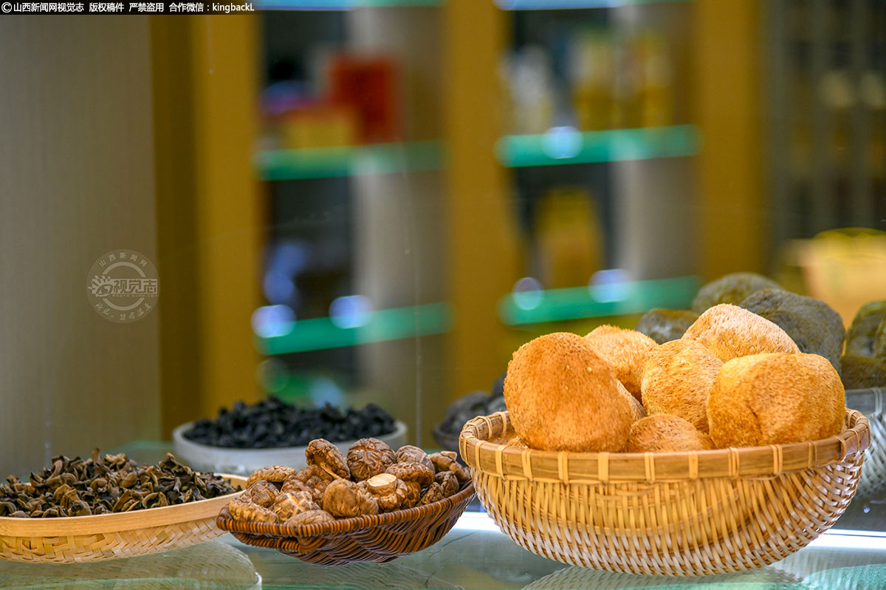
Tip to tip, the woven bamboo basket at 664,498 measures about 10 in.
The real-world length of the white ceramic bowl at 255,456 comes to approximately 8 in.
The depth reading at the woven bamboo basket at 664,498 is 38 in.
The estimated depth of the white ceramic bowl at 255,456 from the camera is 51 in.
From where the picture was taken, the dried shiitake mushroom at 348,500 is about 40 in away.
